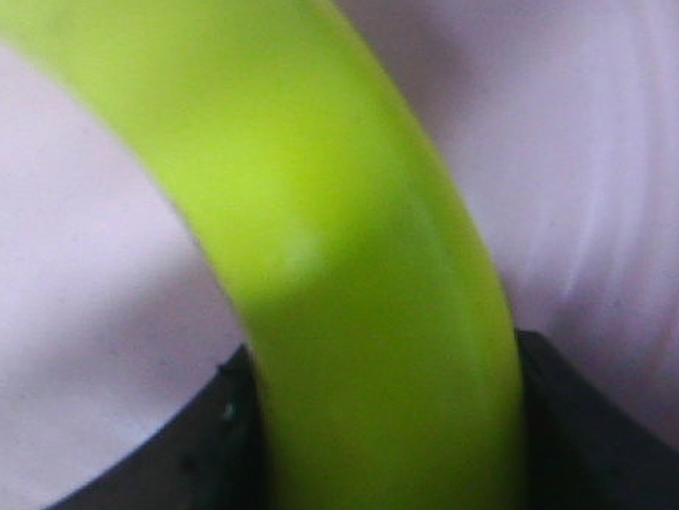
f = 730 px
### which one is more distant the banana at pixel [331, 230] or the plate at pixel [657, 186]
It would be the plate.

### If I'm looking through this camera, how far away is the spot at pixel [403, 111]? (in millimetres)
Somewhere near 94 millimetres.

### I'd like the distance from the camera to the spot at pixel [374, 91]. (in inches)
Close to 3.6 inches.

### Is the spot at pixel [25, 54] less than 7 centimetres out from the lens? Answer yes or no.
no

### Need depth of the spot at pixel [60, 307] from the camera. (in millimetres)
Its depth is about 136 millimetres.

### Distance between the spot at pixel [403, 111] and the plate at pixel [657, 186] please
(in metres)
roughly 0.053 metres

